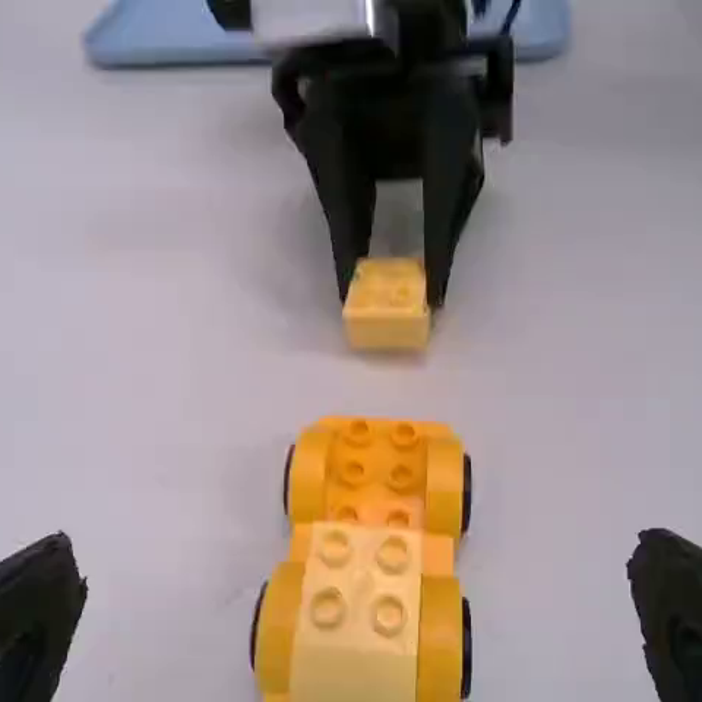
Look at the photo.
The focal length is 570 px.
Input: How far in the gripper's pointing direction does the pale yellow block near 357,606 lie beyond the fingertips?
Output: ~3.5cm.
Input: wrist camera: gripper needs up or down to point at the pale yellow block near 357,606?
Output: Down.
